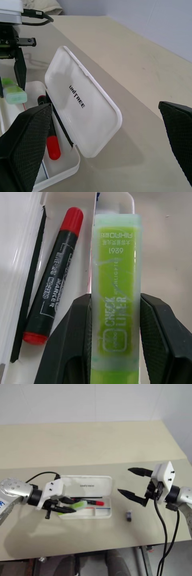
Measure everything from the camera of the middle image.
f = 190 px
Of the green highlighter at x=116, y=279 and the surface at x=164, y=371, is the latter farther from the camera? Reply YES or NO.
NO

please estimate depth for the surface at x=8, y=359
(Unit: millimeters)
The camera is 125 millimeters from the surface at x=8, y=359.

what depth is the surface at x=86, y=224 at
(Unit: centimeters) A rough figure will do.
Estimated at 18 centimeters.

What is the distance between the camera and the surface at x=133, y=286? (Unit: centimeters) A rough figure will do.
Around 9 centimeters.

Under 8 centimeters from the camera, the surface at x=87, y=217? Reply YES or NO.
NO

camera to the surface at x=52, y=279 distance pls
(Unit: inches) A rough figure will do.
Roughly 6 inches from the viewpoint.

